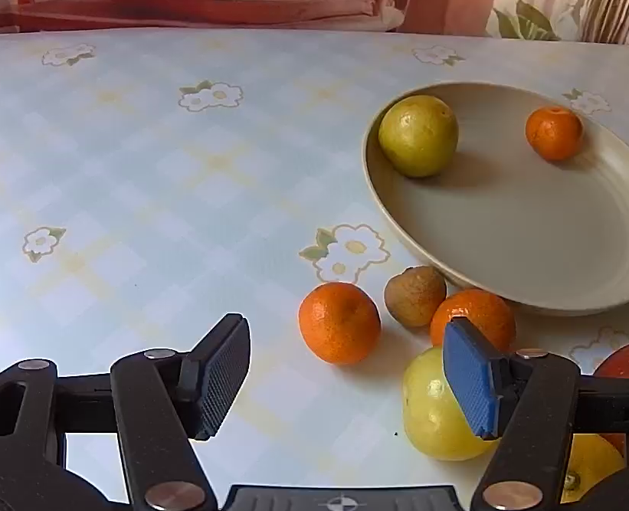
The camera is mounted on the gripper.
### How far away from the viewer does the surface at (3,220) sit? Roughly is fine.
0.29 m.

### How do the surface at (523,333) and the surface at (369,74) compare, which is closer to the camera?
The surface at (523,333).

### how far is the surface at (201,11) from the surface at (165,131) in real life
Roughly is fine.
0.26 m.

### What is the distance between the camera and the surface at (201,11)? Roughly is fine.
0.55 m.

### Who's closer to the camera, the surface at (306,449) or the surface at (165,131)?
The surface at (306,449).

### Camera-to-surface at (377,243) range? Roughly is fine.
0.31 m.

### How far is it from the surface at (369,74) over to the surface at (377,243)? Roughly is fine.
0.18 m.

